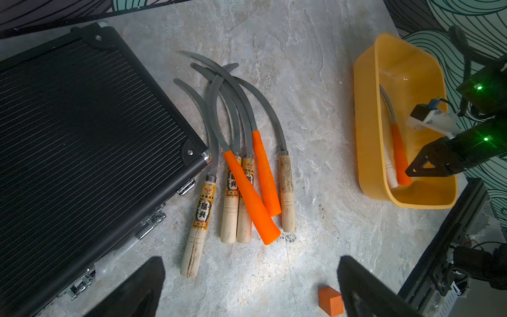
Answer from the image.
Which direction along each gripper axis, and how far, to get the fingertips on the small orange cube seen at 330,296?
right: 14.2 centimeters, then down: 25.3 centimeters, then forward: 11.7 centimeters
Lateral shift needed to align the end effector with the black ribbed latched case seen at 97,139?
left: 16.9 centimeters
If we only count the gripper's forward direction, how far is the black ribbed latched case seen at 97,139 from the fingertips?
12.4 centimeters
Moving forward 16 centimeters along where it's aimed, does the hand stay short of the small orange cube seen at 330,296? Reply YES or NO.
NO
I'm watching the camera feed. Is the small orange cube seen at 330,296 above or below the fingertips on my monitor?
below
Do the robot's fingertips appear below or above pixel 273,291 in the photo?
above
